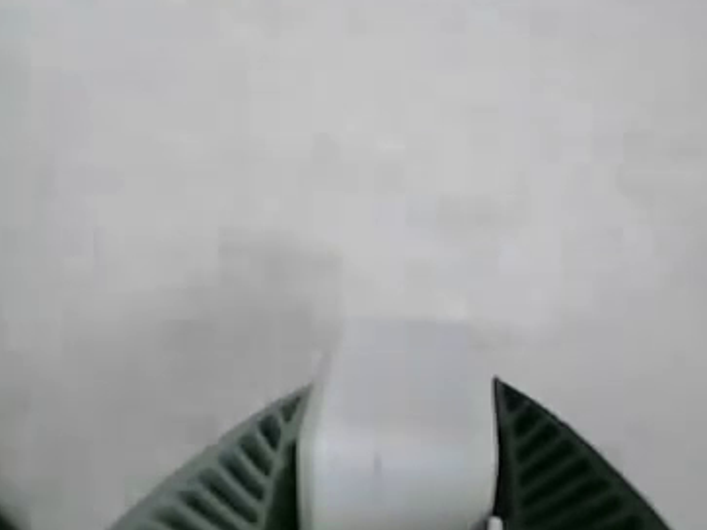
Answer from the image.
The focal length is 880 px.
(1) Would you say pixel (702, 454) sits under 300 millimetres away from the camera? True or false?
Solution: true
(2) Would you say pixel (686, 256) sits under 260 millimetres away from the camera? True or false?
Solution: true
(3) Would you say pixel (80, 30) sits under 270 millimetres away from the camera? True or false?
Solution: true
